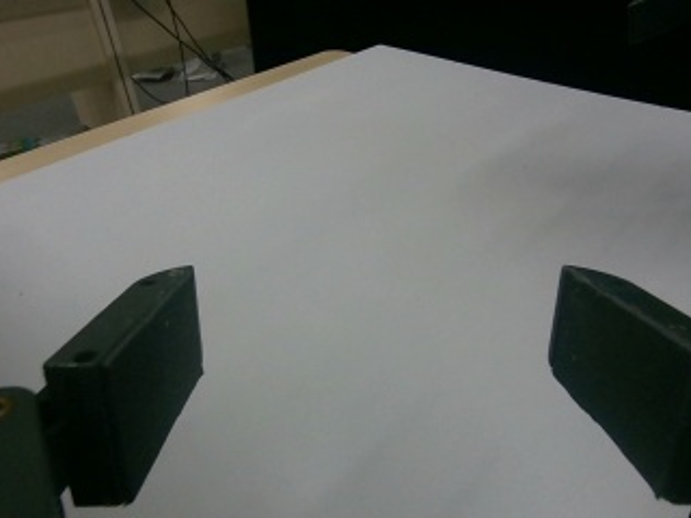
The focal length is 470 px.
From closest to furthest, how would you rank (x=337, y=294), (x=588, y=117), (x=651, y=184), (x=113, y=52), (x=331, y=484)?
(x=331, y=484)
(x=337, y=294)
(x=651, y=184)
(x=588, y=117)
(x=113, y=52)

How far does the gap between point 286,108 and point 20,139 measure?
5.833 feet

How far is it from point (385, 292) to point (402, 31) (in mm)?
1116

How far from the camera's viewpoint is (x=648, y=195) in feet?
1.220

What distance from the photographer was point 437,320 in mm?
267

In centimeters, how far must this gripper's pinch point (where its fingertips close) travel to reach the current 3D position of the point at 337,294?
17.1

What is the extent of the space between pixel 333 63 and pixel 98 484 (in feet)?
2.050

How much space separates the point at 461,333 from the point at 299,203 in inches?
6.48

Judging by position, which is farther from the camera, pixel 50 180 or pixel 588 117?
pixel 588 117

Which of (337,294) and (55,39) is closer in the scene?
(337,294)

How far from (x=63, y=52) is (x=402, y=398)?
1.603 meters

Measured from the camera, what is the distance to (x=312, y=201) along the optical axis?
362 mm

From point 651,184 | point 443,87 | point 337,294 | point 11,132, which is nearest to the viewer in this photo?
point 337,294

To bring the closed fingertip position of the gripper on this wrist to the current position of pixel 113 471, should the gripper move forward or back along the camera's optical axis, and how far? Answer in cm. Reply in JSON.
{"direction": "back", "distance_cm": 4.7}

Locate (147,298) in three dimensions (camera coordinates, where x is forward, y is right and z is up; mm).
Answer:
(81, -35, -7)

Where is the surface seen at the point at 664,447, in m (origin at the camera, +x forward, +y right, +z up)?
(0.071, 0.048, -0.029)

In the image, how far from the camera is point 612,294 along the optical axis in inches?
3.30

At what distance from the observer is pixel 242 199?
1.203 ft

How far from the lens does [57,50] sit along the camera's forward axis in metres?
1.368

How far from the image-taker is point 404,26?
1197 mm

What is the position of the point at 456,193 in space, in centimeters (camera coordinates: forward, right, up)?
(37.3, 8.8, 5.2)

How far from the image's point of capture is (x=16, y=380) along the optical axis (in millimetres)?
234

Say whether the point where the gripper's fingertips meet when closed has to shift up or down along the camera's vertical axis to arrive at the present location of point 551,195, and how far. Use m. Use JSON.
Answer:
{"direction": "up", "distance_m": 0.058}

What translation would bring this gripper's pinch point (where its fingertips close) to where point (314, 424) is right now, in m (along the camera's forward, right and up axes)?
(0.103, -0.023, -0.069)

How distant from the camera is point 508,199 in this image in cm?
36.6

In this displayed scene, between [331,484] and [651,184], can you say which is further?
[651,184]

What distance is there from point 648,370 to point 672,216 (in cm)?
33.8
